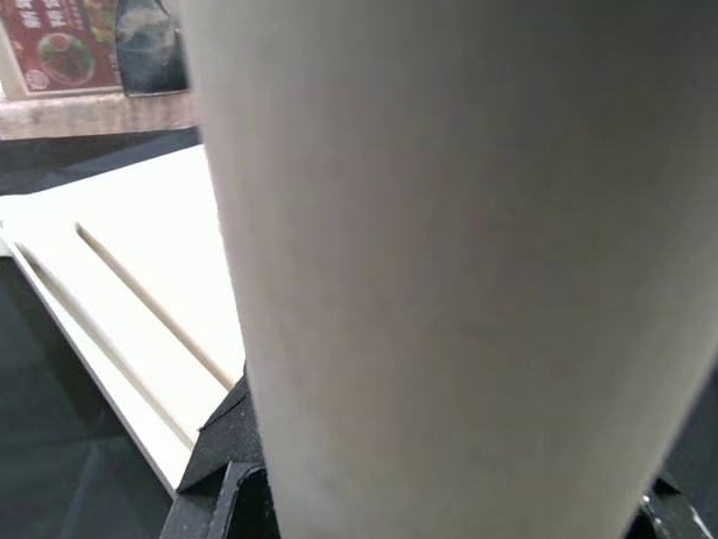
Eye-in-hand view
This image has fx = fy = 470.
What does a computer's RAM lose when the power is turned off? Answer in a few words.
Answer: The data stored in it
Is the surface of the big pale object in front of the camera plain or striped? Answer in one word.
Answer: Plain
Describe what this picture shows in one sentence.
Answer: A large, blurry, pale tapered object fills most of the view between black gripper parts, with a bright white tray-like object on a dark surface and a red package with food pictures behind it.
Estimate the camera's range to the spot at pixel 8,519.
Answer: 22.5 centimeters.
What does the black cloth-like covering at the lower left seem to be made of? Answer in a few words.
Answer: Dark fabric, it seems
